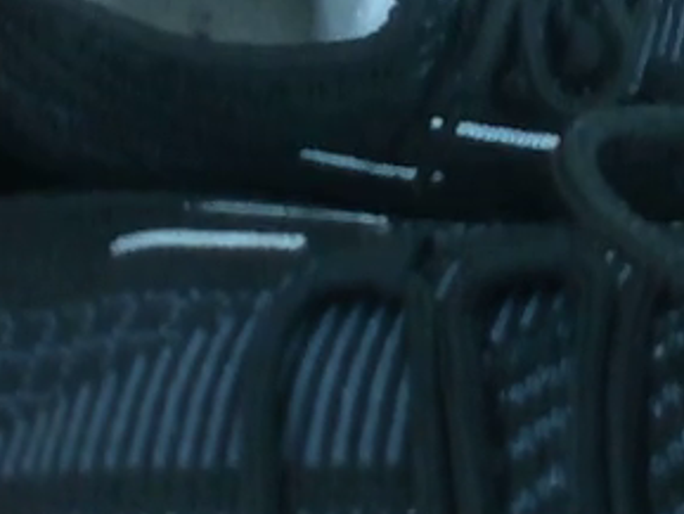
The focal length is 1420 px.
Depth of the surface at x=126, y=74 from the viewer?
23.0 cm
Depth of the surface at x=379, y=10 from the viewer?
23.5 cm
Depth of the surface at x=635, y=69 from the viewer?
25.1 cm
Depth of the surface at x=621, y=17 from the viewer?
24.9 cm
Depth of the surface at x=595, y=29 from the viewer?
25.0 cm
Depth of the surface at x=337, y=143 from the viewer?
24.7 cm
